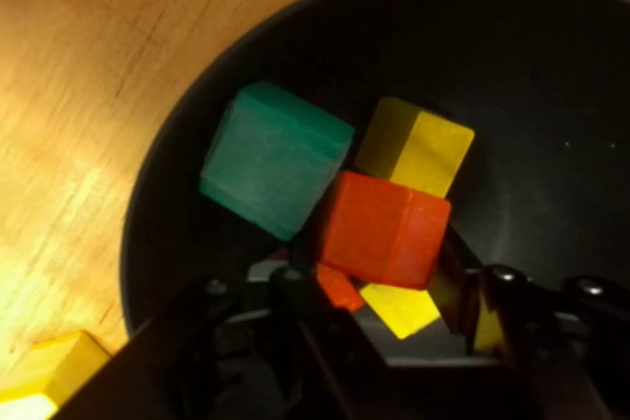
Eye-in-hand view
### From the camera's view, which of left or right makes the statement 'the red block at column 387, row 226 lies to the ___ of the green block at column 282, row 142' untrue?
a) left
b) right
a

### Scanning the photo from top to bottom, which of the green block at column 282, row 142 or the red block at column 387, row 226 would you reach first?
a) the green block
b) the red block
a

